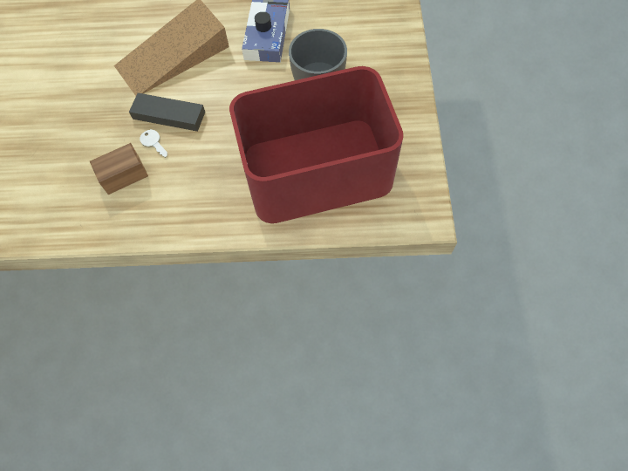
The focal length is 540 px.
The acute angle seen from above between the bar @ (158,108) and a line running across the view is 13°.
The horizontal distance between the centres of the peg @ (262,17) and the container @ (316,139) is 17.8 cm.
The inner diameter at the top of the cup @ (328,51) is 5.2 cm.
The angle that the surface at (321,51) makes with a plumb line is 8°.
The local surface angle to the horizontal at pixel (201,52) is 89°.
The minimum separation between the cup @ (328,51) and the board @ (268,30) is 2.4 cm.
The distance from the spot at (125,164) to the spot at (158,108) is 7.7 cm.
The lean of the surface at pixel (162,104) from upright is 90°.
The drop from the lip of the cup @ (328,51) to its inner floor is 4.0 cm.
